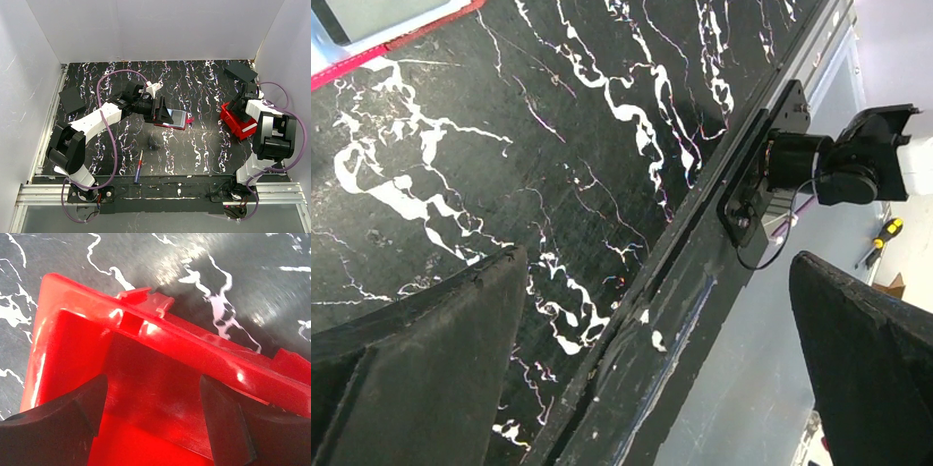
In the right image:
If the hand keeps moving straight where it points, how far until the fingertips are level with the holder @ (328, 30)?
9.2 cm.
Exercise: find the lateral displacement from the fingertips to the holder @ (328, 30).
Left: 13.0 cm.
